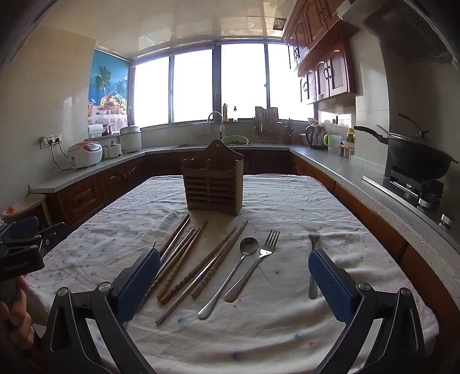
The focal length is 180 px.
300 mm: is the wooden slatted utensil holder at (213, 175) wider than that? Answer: No
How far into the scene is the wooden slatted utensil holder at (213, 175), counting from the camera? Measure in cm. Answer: 42.6 cm
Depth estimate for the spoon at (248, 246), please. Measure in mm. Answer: 325 mm
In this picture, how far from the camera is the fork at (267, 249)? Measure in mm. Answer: 316 mm
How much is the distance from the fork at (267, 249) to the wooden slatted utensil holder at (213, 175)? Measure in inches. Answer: 8.5 in
